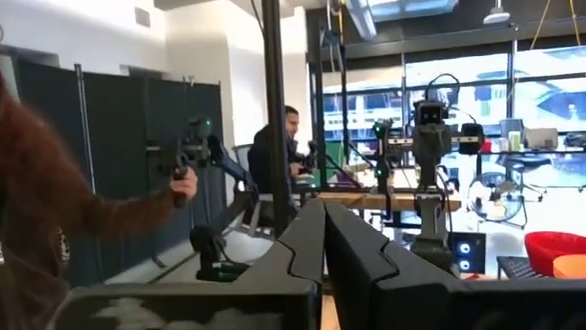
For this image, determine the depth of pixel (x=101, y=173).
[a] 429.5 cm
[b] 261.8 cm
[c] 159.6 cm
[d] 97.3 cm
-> [b] 261.8 cm
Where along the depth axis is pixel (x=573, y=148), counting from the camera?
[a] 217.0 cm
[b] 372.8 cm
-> [b] 372.8 cm
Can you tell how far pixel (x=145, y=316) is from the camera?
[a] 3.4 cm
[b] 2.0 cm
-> [a] 3.4 cm
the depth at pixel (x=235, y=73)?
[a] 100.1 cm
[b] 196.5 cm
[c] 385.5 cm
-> [c] 385.5 cm
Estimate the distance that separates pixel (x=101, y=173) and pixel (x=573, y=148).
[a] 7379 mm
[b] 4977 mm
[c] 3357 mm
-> [b] 4977 mm
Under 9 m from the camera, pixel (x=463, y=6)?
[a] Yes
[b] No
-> [a] Yes
